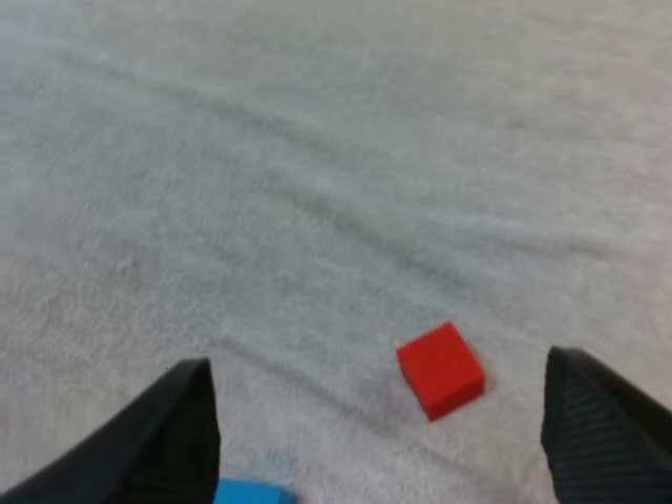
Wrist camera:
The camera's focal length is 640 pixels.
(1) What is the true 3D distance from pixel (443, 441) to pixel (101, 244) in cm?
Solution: 29.2 cm
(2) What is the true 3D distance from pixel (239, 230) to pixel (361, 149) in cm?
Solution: 11.3 cm
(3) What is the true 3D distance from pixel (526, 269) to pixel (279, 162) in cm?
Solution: 20.5 cm
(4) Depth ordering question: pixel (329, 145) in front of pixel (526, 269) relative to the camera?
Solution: Nope
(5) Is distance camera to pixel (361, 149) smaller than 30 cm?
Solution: Nope
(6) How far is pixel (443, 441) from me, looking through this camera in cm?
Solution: 38.2 cm
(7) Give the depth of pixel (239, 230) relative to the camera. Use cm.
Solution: 47.6 cm
